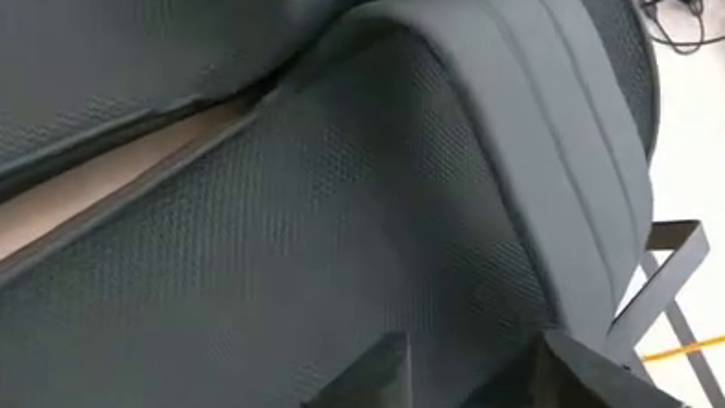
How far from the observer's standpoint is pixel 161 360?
0.781ft

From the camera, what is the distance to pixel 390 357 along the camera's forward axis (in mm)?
90

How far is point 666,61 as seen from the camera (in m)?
1.89

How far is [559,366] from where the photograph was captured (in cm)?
8.5

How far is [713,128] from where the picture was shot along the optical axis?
6.374 ft

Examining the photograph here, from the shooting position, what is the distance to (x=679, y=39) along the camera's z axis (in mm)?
1928

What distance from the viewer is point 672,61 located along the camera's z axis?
6.235ft

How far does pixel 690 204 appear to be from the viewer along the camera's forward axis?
6.002ft
